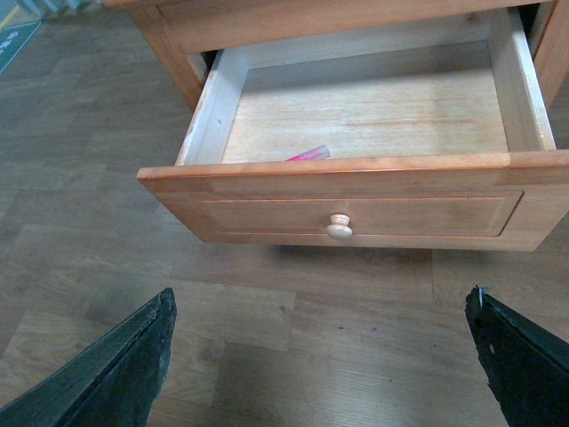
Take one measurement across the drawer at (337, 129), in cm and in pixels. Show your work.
True size ≈ 35.0 cm
Edges: (188, 129), (549, 129)
Size in pixels = 549 - 188 = 361 px
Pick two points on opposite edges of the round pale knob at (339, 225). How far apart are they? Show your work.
True size ≈ 2.3 cm
Edges: (339, 214), (339, 238)
Size in pixels = 238 - 214 = 24 px
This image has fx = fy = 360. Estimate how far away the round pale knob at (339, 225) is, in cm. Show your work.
Distance from the camera = focal length × true size / size in pixels = 360 × 2.3 / 24 = 34.5 cm
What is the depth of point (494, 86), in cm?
40.9
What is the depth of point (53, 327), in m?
0.786
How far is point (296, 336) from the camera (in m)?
0.626
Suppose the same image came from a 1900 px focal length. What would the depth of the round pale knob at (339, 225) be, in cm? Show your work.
Distance from the camera = focal length × true size / size in pixels = 1900 × 2.3 / 24 = 182.1 cm
